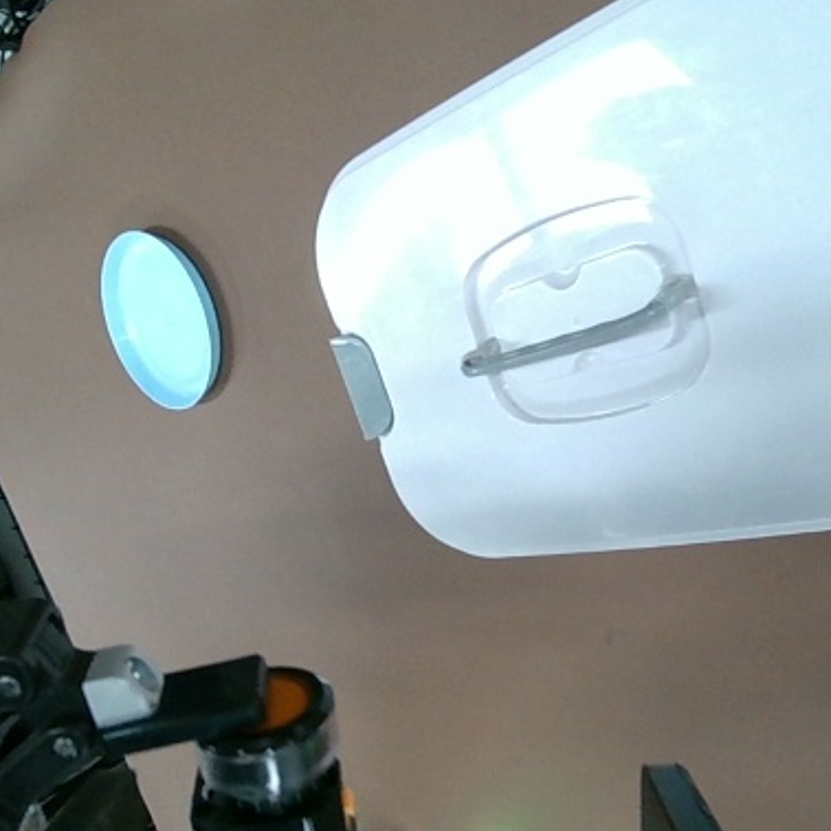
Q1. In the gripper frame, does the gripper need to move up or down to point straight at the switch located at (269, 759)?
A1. down

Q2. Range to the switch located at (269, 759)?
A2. 34.5 centimetres

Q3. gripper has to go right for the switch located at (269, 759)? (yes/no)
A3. no

